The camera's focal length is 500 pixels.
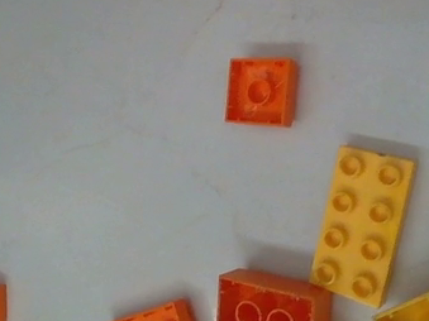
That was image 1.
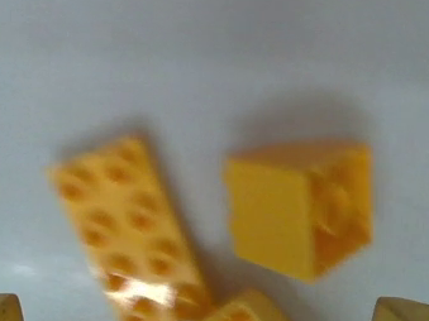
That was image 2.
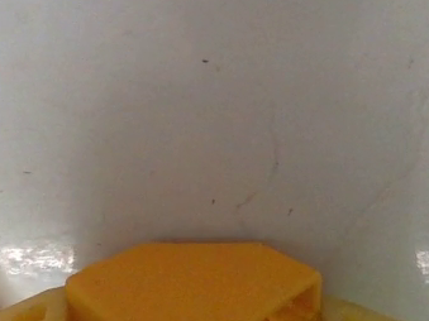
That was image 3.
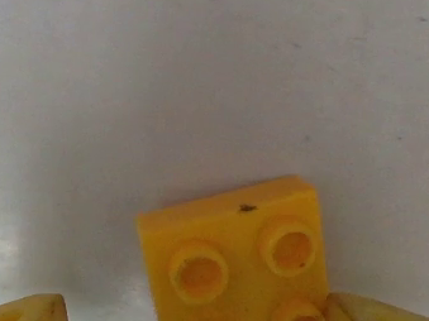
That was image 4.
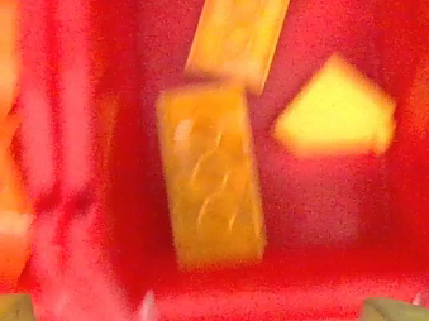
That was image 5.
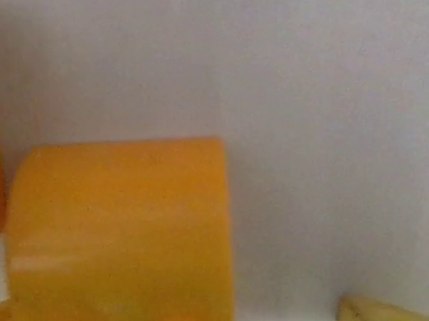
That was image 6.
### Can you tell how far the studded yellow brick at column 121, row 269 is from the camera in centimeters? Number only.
6.5

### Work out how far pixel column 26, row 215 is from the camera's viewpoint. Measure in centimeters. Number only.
6.6

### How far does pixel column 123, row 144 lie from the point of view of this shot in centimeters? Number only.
7.8

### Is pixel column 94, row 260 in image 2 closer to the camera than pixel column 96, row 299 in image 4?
No.

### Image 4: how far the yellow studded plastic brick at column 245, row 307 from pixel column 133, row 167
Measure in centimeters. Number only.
3.3

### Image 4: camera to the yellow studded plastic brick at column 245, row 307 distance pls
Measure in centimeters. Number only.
9.2

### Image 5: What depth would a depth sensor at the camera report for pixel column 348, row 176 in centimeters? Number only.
20.6

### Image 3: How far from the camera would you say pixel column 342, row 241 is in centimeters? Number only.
9.1

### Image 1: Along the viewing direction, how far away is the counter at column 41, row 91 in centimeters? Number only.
34.0

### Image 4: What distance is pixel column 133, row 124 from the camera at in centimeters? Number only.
9.2

